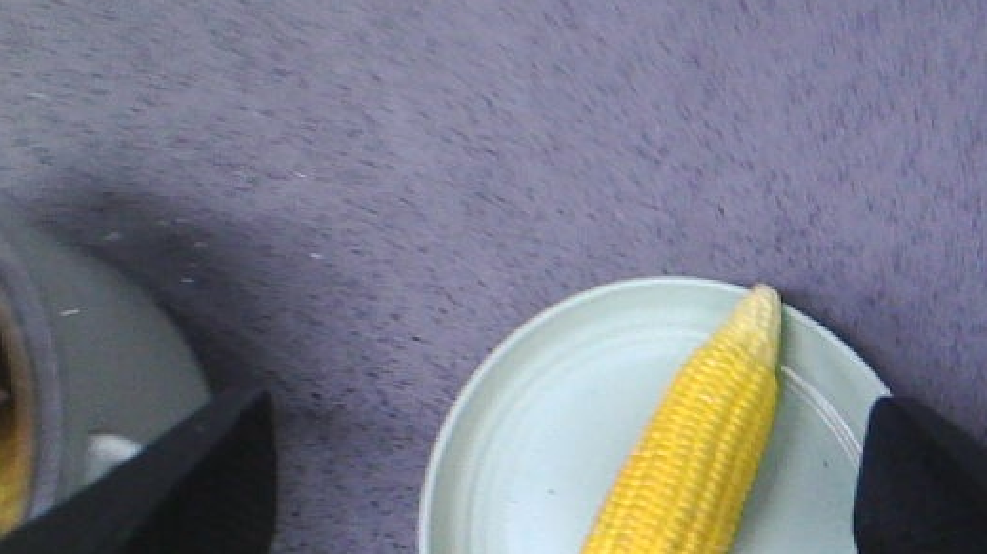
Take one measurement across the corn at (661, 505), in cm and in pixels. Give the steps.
Actual size ~ 4.6 cm
Edge pixels: (614, 484), (732, 537)
Apparent size = sqrt((732 - 614)**2 + (537 - 484)**2) = 129 px
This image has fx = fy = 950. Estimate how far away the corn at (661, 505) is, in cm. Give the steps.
Depth = focal length * actual size / apparent size = 950 * 4.6 / 129 = 33.9 cm
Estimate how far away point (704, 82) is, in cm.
47.2
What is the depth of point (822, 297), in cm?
42.0
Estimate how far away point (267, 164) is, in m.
0.470
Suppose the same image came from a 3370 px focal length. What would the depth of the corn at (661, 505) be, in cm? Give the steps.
Depth = focal length * actual size / apparent size = 3370 * 4.6 / 129 = 120.2 cm
